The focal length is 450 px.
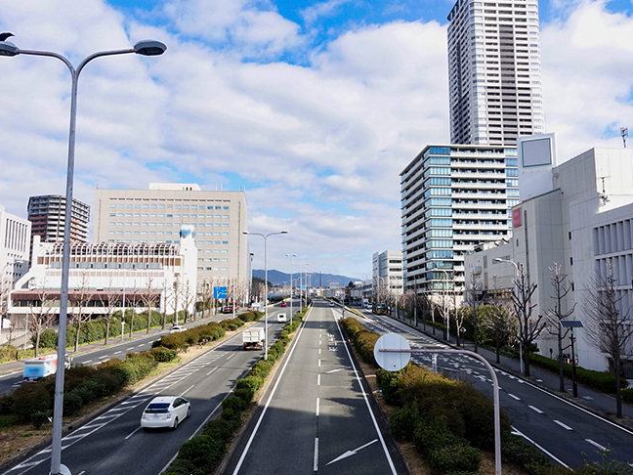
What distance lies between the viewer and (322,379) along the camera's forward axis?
3381 cm

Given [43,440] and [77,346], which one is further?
[77,346]

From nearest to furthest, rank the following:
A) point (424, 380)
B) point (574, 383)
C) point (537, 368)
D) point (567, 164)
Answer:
point (424, 380) < point (574, 383) < point (537, 368) < point (567, 164)

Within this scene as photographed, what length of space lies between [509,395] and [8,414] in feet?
97.3

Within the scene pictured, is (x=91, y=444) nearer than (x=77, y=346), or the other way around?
(x=91, y=444)

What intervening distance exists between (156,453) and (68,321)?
54047mm

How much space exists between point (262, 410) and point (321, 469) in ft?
30.4

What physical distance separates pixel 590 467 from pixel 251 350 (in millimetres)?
40216

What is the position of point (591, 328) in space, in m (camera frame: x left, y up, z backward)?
(-24.33, -8.09, -39.66)

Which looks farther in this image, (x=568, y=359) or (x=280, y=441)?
(x=568, y=359)

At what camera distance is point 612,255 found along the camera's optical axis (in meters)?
38.7

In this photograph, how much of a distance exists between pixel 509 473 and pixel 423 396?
5.60 metres

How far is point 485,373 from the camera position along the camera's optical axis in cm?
3872

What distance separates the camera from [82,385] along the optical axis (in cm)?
2511

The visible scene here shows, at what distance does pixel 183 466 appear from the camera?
13978 mm

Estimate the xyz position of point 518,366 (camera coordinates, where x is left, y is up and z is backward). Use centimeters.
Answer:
(-1923, -1226, -4269)

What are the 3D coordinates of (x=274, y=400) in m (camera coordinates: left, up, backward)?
(2.56, -10.01, -27.43)

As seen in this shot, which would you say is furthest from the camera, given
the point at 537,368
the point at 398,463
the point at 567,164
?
the point at 567,164

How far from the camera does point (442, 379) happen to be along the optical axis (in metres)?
23.3

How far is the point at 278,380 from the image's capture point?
33292 mm

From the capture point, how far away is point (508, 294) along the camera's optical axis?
2678 inches

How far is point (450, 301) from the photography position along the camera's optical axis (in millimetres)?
70580

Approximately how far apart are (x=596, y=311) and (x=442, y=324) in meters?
37.3
